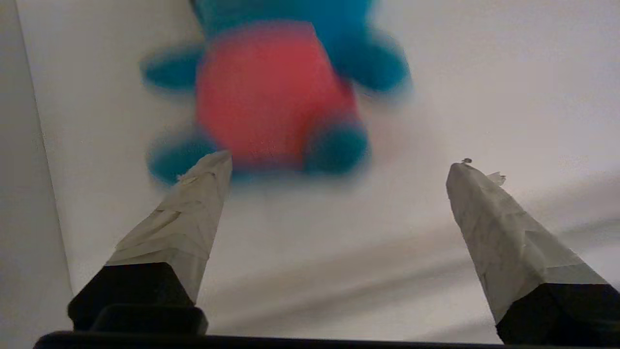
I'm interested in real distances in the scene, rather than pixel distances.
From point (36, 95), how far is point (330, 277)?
0.224 m

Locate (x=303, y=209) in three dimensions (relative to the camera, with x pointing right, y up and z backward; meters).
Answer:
(-0.005, -0.020, -0.203)

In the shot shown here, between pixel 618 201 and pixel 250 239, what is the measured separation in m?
0.229

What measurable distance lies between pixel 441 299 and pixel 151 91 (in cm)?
23.5

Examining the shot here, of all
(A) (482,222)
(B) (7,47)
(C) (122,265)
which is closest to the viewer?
(C) (122,265)

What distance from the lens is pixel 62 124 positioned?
209 mm

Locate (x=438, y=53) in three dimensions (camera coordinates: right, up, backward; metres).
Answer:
(0.081, 0.081, -0.199)

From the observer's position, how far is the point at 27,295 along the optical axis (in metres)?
0.169

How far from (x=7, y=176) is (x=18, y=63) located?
0.073 metres

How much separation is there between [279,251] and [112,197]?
119 mm

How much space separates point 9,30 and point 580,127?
35.4 cm

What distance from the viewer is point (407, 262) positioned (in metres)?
0.198

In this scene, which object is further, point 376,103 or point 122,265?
point 376,103

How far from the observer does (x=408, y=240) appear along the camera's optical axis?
0.198m

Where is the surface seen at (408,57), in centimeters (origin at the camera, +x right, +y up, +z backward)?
(6.3, 7.9, -20.1)

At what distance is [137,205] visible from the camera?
0.686 ft

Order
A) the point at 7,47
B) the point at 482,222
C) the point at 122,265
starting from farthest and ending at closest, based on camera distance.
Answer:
the point at 7,47, the point at 482,222, the point at 122,265

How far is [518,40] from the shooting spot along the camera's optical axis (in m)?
0.195

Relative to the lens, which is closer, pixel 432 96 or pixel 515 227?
pixel 515 227

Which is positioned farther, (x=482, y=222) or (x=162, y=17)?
(x=162, y=17)

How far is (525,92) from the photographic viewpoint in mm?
193

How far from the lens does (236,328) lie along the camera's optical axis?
0.682ft

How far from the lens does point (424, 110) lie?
0.198 m
